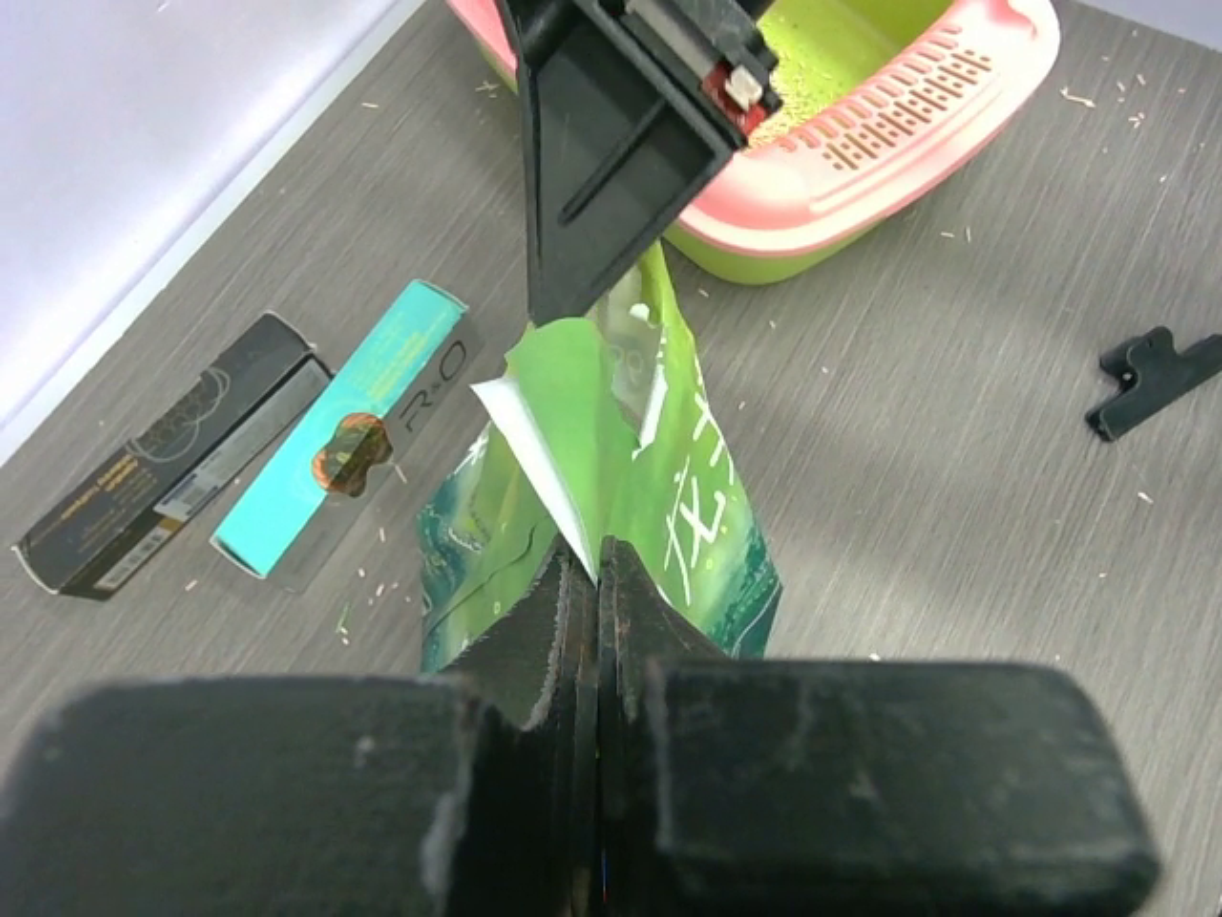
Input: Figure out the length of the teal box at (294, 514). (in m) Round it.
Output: 0.19 m
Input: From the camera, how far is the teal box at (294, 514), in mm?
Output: 397 mm
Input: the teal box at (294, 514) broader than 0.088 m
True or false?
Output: false
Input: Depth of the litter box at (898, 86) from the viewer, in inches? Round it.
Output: 17 in
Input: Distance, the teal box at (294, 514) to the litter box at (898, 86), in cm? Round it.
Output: 41 cm
